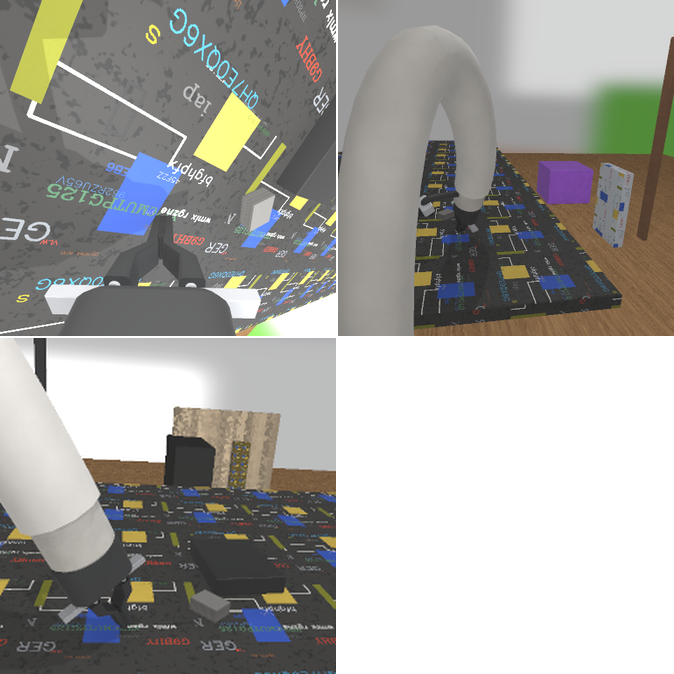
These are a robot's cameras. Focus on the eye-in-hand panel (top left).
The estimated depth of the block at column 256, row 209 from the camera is 17 cm.
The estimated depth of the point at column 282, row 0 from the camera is 10 cm.
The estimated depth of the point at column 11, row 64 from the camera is 7 cm.
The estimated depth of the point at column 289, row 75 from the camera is 13 cm.
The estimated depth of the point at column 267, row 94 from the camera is 13 cm.
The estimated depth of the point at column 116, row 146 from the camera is 11 cm.
